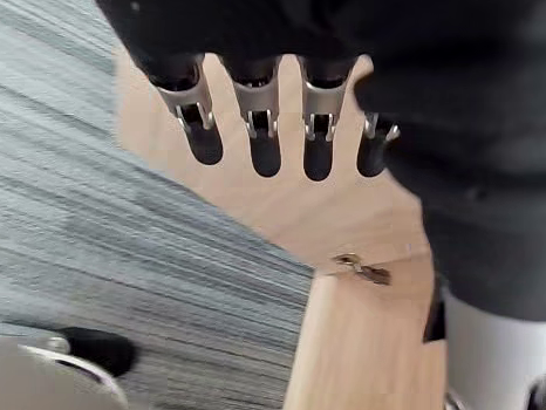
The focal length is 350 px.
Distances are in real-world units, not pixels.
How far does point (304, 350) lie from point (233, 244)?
239 mm

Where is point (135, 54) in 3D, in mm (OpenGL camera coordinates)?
(-37, 40, -105)

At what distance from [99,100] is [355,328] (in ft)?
2.013

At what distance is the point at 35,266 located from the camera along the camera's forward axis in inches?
21.85

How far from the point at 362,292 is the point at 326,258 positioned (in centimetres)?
13.1

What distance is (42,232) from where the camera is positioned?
573mm

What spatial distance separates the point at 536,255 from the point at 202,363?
630 millimetres

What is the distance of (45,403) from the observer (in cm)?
13.3

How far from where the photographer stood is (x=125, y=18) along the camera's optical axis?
8.5 centimetres

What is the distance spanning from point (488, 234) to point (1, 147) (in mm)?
703

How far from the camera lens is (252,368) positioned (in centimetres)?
62.2

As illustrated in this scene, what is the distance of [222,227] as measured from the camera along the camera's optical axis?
680 millimetres

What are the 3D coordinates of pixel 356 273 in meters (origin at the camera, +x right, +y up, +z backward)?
(0.144, -0.118, -0.588)

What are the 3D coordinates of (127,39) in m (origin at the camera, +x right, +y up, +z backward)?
(-0.036, 0.041, -0.096)

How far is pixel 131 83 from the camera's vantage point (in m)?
0.439

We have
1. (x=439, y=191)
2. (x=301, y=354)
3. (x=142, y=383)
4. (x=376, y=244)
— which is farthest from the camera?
(x=301, y=354)

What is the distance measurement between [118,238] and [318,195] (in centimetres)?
35.7

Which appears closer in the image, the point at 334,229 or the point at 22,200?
the point at 334,229

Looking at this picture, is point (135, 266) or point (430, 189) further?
point (135, 266)

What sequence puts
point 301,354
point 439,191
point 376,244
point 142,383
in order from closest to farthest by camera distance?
point 439,191 < point 376,244 < point 142,383 < point 301,354

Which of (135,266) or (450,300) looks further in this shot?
(135,266)

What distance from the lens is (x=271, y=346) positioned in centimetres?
64.6

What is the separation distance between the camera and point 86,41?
695 millimetres
